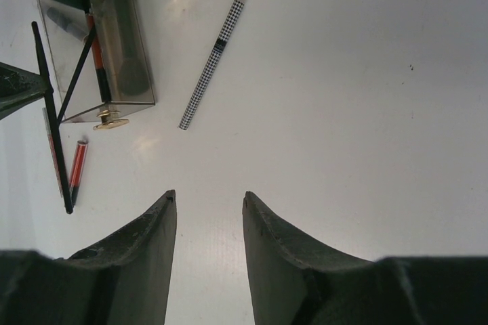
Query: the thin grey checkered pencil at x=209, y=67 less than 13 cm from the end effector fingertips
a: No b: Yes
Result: a
